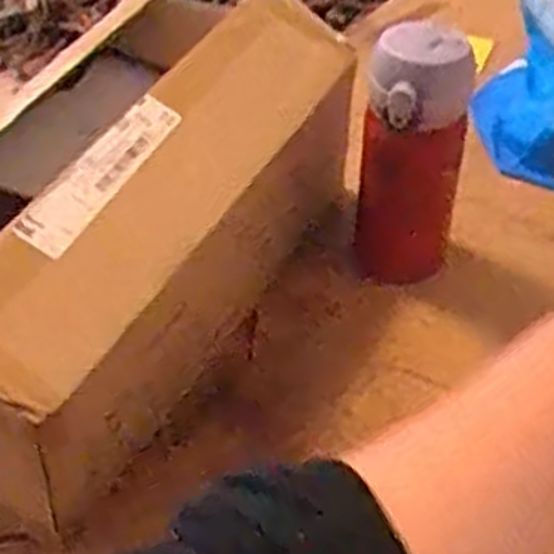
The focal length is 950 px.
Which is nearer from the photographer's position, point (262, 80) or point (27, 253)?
point (27, 253)

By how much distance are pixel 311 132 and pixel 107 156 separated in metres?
0.15

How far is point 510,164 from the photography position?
2.524 feet

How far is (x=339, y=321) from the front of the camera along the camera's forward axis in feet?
2.04

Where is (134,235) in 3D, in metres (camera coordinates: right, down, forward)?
(-0.080, -0.023, 0.537)

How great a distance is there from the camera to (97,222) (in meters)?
0.52

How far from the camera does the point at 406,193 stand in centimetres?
63.7

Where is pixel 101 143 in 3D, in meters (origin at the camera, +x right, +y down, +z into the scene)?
(-0.101, -0.076, 0.549)

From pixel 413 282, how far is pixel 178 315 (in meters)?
0.22

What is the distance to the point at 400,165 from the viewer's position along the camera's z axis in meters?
0.62

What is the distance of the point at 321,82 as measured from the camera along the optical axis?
63.6 centimetres

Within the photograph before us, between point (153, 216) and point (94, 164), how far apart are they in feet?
0.15

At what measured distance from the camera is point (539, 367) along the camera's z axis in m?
0.36

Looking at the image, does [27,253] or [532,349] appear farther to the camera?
[27,253]

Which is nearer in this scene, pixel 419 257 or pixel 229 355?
pixel 229 355

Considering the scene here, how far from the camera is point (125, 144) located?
1.832 ft

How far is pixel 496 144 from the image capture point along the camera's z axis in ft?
2.54

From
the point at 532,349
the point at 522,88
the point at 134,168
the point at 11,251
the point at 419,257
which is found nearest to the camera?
the point at 532,349

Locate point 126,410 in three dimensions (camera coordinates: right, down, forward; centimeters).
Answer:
(-8.6, 7.7, 53.9)

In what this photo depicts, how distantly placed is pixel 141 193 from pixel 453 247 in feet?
0.80

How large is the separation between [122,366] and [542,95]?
0.43 m

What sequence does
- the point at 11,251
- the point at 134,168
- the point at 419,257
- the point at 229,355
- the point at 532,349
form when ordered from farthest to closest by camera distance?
the point at 419,257 → the point at 229,355 → the point at 134,168 → the point at 11,251 → the point at 532,349

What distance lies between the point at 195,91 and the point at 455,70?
15.4cm
